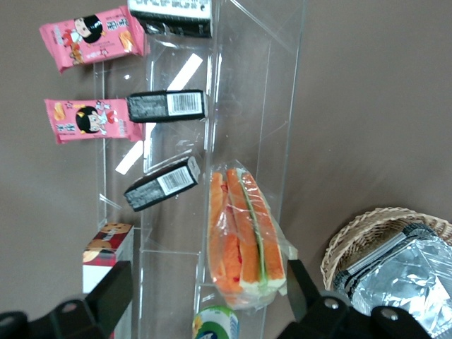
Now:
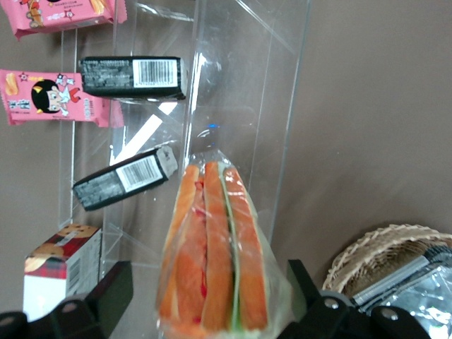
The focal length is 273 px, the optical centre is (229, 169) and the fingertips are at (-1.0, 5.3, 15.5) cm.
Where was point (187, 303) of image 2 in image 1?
[230, 267]
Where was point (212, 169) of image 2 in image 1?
[232, 175]
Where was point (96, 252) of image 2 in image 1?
[131, 245]
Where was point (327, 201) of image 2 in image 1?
[323, 190]
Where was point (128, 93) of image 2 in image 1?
[164, 120]
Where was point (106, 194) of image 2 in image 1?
[150, 198]
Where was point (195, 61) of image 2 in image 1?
[212, 83]
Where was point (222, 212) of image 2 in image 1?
[245, 207]
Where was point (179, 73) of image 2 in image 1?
[203, 103]
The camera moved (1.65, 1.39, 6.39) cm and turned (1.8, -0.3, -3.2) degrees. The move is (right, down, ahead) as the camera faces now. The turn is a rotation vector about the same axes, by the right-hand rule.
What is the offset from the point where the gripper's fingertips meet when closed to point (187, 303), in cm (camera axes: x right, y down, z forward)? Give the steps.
In image 1: (230, 267)
Lens distortion: small
Corrected for the turn = (230, 267) rotated by (-1.8, 0.3, 3.2) degrees = (226, 277)
Parallax in x = 226 - 187 = 39 px
Pixels from centre = 226 - 229 = -3 px
Depth = (focal length * move right - pixels from centre * move ahead) / parallax = (273 * 1.65 - (-3) * 6.39) / 39 = (450.45 - (-19.17)) / 39 = 469.62 / 39 = 12.0 cm
Right of the camera = (x - centre x) * depth / focal length = (187 - 229) * 12.0 / 273 = -1.8 cm
Down from the camera = (y - centre y) * depth / focal length = (303 - 169) * 12.0 / 273 = 5.9 cm
From the fingertips = (right, down, depth) - fingertips = (-1.8, 5.9, 12.0) - (-1.0, 5.3, 15.5) = (-0.8, 0.6, -3.5) cm
If I closed now, would that point be between the fingertips? maybe
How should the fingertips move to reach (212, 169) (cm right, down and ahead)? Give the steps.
In image 1: (232, 175)
Lens distortion: small
Corrected for the turn = (232, 175) rotated by (-1.8, 0.3, 3.2) degrees = (233, 184)
Parallax in x = 233 - 212 = 21 px
Pixels from centre = 233 - 229 = 4 px
Depth = (focal length * move right - pixels from centre * move ahead) / parallax = (273 * 1.65 - 4 * 6.39) / 21 = (450.45 - 25.56) / 21 = 424.89 / 21 = 20.2 cm
Right of the camera = (x - centre x) * depth / focal length = (212 - 229) * 20.2 / 273 = -1.3 cm
Down from the camera = (y - centre y) * depth / focal length = (169 - 169) * 20.2 / 273 = 0.0 cm
From the fingertips = (right, down, depth) - fingertips = (-1.3, 0.0, 20.2) - (-1.0, 5.3, 15.5) = (-0.3, -5.3, 4.7) cm
If I closed now, would that point be between the fingertips? no
